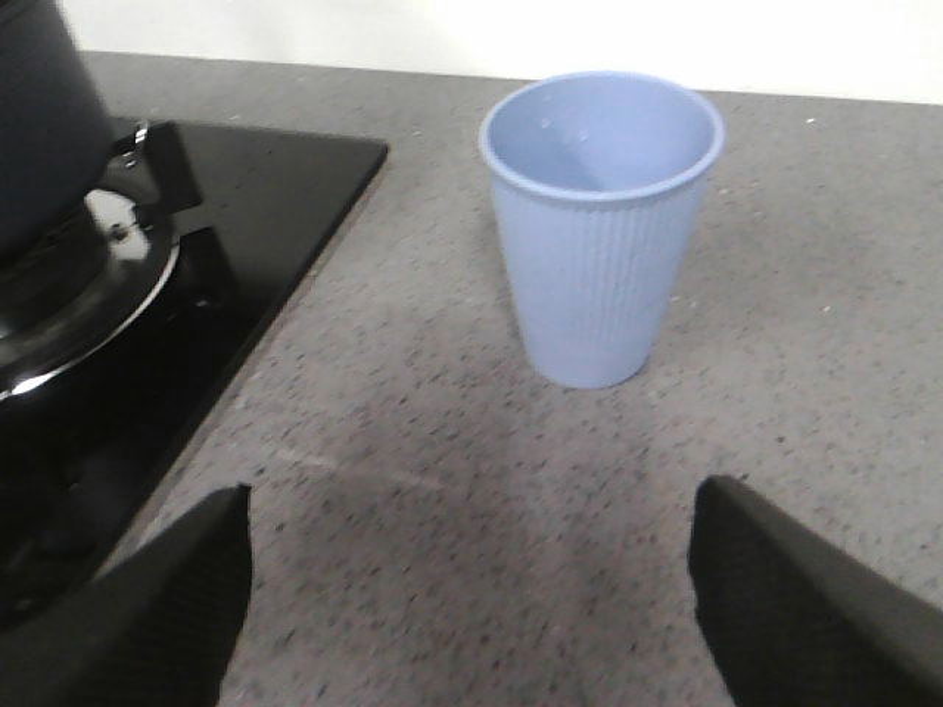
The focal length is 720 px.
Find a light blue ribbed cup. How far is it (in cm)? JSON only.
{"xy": [600, 158], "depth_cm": 28.8}
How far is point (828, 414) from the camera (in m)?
0.286
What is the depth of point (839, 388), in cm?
29.5
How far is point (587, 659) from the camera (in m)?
0.228
